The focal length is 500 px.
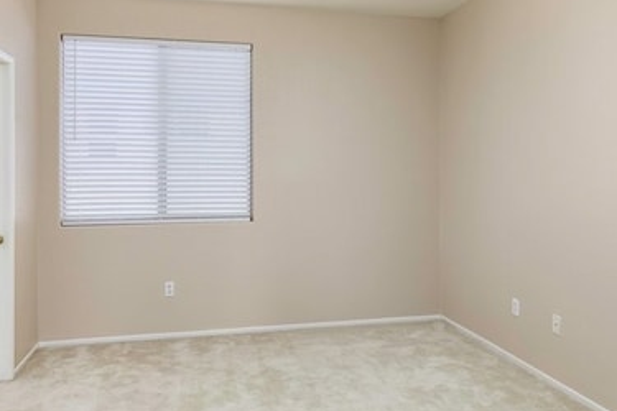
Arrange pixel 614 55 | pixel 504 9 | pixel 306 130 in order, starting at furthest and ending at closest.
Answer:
pixel 306 130 > pixel 504 9 > pixel 614 55

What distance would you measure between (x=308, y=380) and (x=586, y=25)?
2672mm

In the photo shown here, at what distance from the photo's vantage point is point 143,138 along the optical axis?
395 cm

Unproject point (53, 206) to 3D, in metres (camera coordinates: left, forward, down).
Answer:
(1.94, 3.80, 0.00)

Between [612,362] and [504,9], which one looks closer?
[612,362]

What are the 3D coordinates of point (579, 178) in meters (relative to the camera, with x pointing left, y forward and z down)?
(-1.56, 2.90, -0.16)

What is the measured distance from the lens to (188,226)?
4053 millimetres

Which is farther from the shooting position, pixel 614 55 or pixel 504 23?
pixel 504 23

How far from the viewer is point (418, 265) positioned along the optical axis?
4.55 m

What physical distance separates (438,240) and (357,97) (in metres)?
1.47

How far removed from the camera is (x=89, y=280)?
12.8 ft

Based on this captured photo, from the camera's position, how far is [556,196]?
3103mm

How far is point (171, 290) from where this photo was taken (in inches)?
160

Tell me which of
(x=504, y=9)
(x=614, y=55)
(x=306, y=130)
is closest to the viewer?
(x=614, y=55)

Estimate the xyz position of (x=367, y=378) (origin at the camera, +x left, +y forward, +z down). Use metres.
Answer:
(-0.37, 3.30, 1.09)

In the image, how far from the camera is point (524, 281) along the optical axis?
3.46m

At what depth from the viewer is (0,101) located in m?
3.08

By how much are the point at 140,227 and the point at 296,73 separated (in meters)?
1.78

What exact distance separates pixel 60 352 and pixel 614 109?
393 cm

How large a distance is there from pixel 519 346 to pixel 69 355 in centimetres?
315

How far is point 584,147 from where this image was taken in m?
2.85

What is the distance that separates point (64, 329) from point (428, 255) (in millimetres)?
3046

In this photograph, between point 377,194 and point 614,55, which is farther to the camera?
point 377,194
